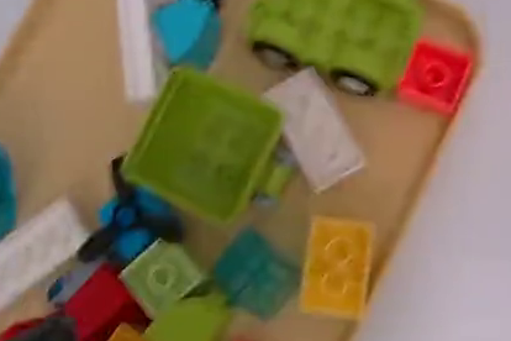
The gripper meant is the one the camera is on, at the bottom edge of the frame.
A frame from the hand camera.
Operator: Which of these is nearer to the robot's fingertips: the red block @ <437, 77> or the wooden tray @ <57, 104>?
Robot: red block
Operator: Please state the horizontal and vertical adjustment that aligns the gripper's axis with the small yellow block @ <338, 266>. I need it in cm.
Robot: 1.3 to the right; 8.2 down
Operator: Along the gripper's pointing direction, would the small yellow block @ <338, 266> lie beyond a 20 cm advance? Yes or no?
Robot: No.
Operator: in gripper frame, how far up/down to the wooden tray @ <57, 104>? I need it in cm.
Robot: 2.6 down
